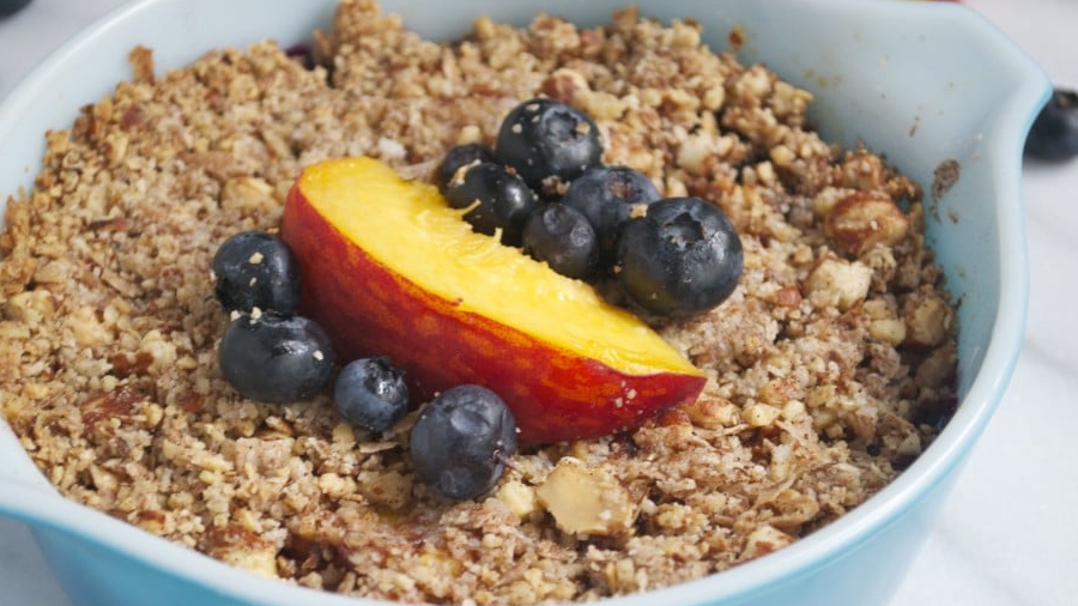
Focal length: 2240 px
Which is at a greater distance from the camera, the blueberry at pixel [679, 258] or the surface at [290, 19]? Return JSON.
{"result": "surface at [290, 19]"}
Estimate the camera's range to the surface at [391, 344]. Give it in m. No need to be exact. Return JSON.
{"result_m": 0.31}
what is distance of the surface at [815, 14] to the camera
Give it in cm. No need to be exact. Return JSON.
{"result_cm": 35}
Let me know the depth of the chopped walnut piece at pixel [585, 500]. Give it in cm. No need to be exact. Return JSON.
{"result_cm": 29}
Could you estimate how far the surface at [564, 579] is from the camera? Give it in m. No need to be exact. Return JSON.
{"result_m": 0.29}
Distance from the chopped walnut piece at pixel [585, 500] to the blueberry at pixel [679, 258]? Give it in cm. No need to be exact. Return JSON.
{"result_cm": 4}
